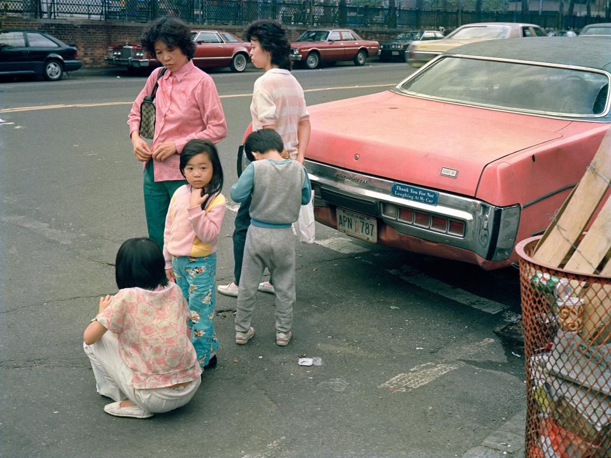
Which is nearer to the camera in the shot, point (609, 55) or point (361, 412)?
point (361, 412)

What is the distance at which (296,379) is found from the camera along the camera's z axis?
3922mm

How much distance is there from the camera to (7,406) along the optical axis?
3518 millimetres

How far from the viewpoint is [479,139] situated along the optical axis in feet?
15.4

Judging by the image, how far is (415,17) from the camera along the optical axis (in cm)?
4247

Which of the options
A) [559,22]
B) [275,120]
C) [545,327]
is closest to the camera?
[545,327]

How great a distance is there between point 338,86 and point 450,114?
14.3 m

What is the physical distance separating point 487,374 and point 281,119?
2.01m

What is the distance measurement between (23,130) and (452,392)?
895 centimetres

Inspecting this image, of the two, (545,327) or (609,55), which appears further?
(609,55)

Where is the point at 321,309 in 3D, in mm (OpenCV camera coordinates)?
(104, 537, 4871)

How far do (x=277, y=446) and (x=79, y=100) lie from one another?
1285cm

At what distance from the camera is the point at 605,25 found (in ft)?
69.1

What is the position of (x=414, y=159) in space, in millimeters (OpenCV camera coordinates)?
(680, -430, 4555)

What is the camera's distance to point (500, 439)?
338 cm

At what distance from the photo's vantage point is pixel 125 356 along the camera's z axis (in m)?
3.46

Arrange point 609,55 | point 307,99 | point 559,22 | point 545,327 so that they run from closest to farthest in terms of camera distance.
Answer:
point 545,327
point 609,55
point 307,99
point 559,22

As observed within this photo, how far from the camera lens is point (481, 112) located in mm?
5430

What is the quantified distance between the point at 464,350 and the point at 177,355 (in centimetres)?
178

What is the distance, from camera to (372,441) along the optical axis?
3.34 metres

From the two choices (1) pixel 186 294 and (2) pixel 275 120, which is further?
(2) pixel 275 120

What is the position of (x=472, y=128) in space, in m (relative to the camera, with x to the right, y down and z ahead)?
(1.13, -0.68, 4.96)

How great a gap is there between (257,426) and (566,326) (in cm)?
150
